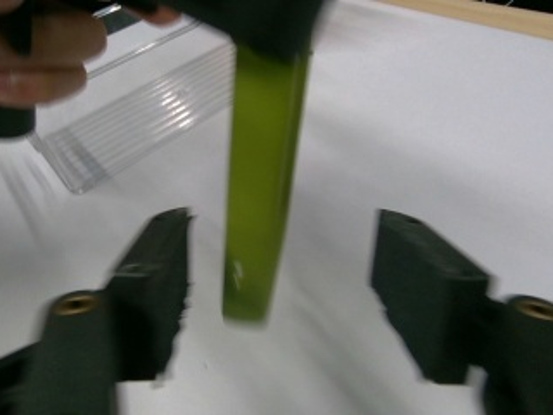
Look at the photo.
<question>Which is nearer in depth, the surface at [270, 30] or the surface at [6, 191]?
A. the surface at [6, 191]
B. the surface at [270, 30]</question>
<answer>B</answer>
<question>Q: distance between the surface at [197, 80] and the surface at [118, 78]?
A. 9.1cm
B. 17.3cm</question>
<answer>A</answer>
<question>How far from the camera would you say the surface at [400, 139] is?
A. 5.4cm
B. 9.2cm
C. 26.6cm
D. 15.7cm</question>
<answer>C</answer>
<question>What depth would a depth sensor at the camera report for the surface at [197, 80]?
A. 35.2cm
B. 17.1cm</question>
<answer>A</answer>
<question>the depth at the surface at [140, 363]?
A. 6.8cm
B. 13.5cm</question>
<answer>A</answer>
